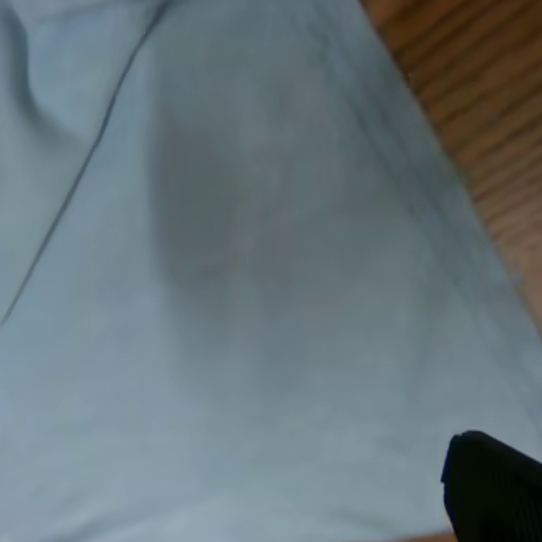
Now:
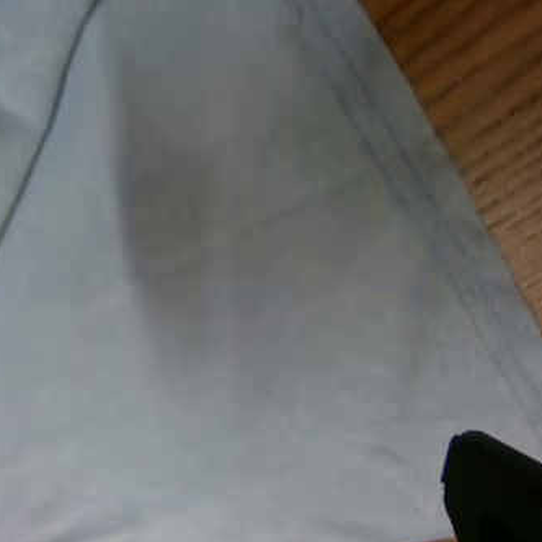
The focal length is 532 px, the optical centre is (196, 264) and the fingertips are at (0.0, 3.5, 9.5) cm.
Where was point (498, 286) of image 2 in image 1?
[500, 290]
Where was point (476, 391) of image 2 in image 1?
[478, 388]
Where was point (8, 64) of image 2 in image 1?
[68, 86]
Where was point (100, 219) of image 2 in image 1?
[138, 223]
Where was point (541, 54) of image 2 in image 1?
[538, 85]
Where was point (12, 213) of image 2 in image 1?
[60, 216]
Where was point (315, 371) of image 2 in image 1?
[329, 368]
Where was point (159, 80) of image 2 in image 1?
[198, 101]
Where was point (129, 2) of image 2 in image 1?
[177, 34]
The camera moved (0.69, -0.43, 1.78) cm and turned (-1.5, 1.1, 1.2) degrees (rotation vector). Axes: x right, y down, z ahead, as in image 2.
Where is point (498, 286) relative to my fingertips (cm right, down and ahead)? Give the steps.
Same point in image 1: (500, 290)
Lens distortion: small
Without the rotation = (500, 290) rotated by (1.5, -1.1, -1.2) degrees = (487, 270)
Parallax in y = 270 - 286 = -16 px
Pixels from centre = 270 - 264 = 6 px
Depth = (focal length · move down - pixels from centre · move ahead) / parallax = (532 · (-0.43) - 6 · 1.78) / (-16) = (-228.76 - 10.68) / (-16) = -239.44 / (-16) = 15.0 cm
Right of the camera = (x - centre x) · depth / focal length = (498 - 196) · 15.0 / 532 = 8.5 cm
Down from the camera = (y - centre y) · depth / focal length = (286 - 264) · 15.0 / 532 = 0.6 cm
Offset = (right, down, depth) - fingertips = (8.5, 0.6, 15.0) - (0.0, 3.5, 9.5) = (8.5, -2.9, 5.5) cm
Between the fingers? no
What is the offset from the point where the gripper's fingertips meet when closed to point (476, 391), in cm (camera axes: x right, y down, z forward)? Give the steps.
Same point in image 1: (478, 388)
Lens distortion: small
Without the rotation = (478, 388) rotated by (1.5, -1.1, -1.2) degrees = (466, 367)
Parallax in y = 367 - 391 = -24 px
Pixels from centre = 367 - 264 = 103 px
Depth = (focal length · move down - pixels from centre · move ahead) / parallax = (532 · (-0.43) - 103 · 1.78) / (-24) = (-228.76 - 183.34) / (-24) = -412.1 / (-24) = 17.2 cm
Right of the camera = (x - centre x) · depth / focal length = (476 - 196) · 17.2 / 532 = 9.1 cm
Down from the camera = (y - centre y) · depth / focal length = (391 - 264) · 17.2 / 532 = 4.1 cm
Offset = (right, down, depth) - fingertips = (9.1, 4.1, 17.2) - (0.0, 3.5, 9.5) = (9.1, 0.6, 7.7) cm
Between the fingers? no
